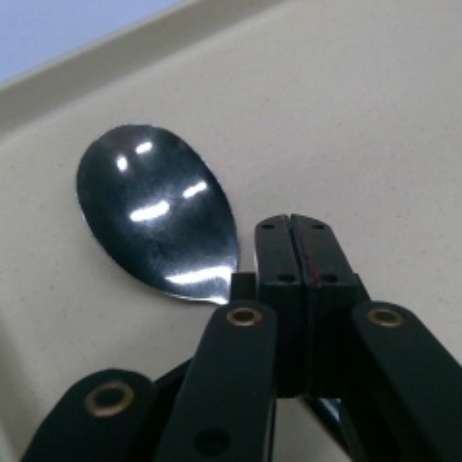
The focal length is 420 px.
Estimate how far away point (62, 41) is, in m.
0.15
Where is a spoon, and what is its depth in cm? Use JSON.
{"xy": [158, 218], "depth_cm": 11.1}
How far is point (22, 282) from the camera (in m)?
0.12
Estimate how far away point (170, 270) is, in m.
0.11
